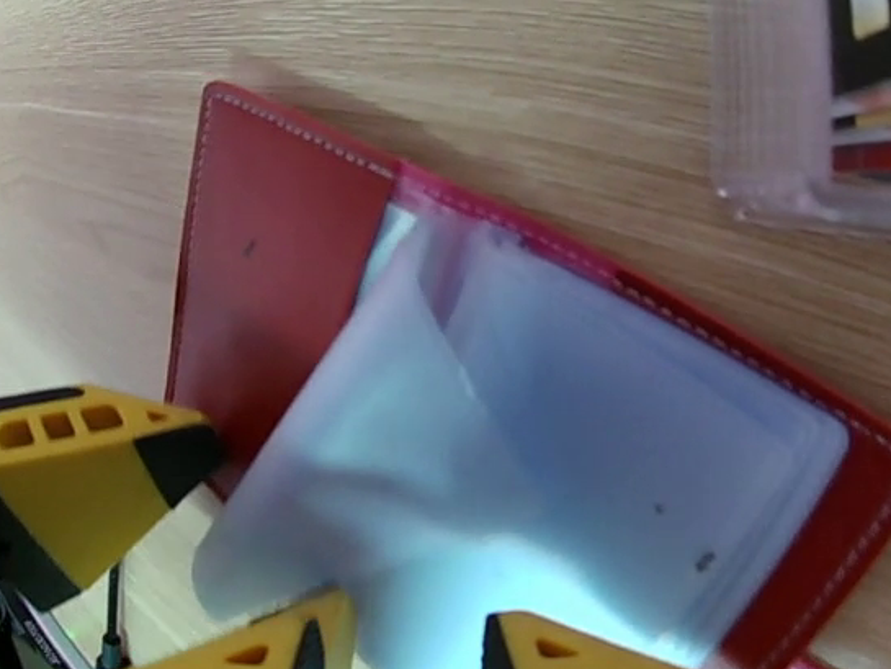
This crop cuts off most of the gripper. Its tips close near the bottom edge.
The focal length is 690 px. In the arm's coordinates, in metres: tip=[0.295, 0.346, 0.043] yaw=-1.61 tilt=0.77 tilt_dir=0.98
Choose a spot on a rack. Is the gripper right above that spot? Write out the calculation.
Rack: pixel (764, 33)
Going straight down, the gripper lands at: (517, 565)
Offset right in the image: about 0.039 m
Offset up in the image: about 0.087 m
Image right, in the arm's axes = (cos(yaw), sin(yaw)) = (cos(-1.61), sin(-1.61)) = (-0.039, -0.999)
Image up, in the arm's axes = (-sin(yaw), cos(yaw)) = (0.999, -0.039)
Move = offset right * image right + offset up * image up = 0.039 * (-0.039, -0.999) + 0.087 * (0.999, -0.039) = (0.085, -0.042) m
New position = tip + move = (0.295, 0.346) + (0.085, -0.042) = (0.380, 0.304) m
Distance to move = sqrt(0.085^2 + (-0.042)^2) = 0.095 m
Lined up (within 0.02 m)? 0.095 >= 0.02, so no
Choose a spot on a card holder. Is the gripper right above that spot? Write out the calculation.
Card holder: pixel (273, 262)
Going straight down, the gripper lands at: (517, 565)
Offset right in the image: about -0.065 m
Offset up in the image: about 0.051 m
Image right, in the arm's axes = (cos(yaw), sin(yaw)) = (cos(-1.61), sin(-1.61)) = (-0.039, -0.999)
Image up, in the arm's axes = (-sin(yaw), cos(yaw)) = (0.999, -0.039)
Move = offset right * image right + offset up * image up = -0.065 * (-0.039, -0.999) + 0.051 * (0.999, -0.039) = (0.053, 0.063) m
New position = tip + move = (0.295, 0.346) + (0.053, 0.063) = (0.348, 0.409) m
Distance to move = sqrt(0.053^2 + 0.063^2) = 0.082 m
Lined up (within 0.02 m)? 0.082 >= 0.02, so no
